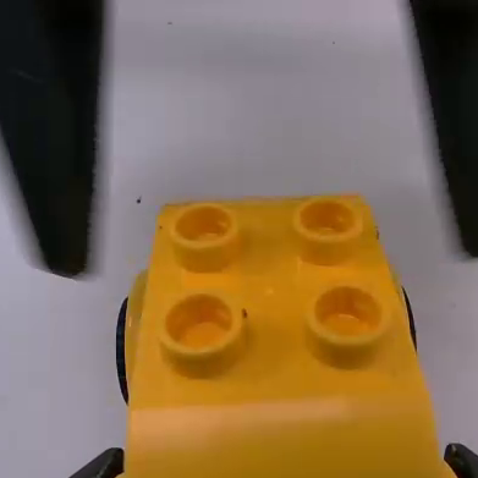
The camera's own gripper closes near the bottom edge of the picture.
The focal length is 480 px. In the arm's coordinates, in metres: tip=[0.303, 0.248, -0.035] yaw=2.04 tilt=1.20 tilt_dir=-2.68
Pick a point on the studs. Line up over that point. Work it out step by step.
Studs: at (203, 323)
Going straight down, the gripper lands at: (287, 474)
Offset right in the image ~ -0.011 m
Offset up in the image ~ -0.001 m
Image right, in the arm's axes = (cos(yaw), sin(yaw)) = (cos(2.04), sin(2.04)) = (-0.452, 0.892)
Image up, in the arm's axes = (-sin(yaw), cos(yaw)) = (-0.892, -0.452)
Move = offset right * image right + offset up * image up = -0.011 * (-0.452, 0.892) + (-0.001) * (-0.892, -0.452) = (0.006, -0.009) m
Goal = tip + move = (0.303, 0.248) + (0.006, -0.009) = (0.309, 0.239) m
Length of the move = sqrt(0.006**2 + (-0.009)**2) = 0.011 m
Lined up before the move (within 0.02 m)? 0.011 < 0.02, so yes
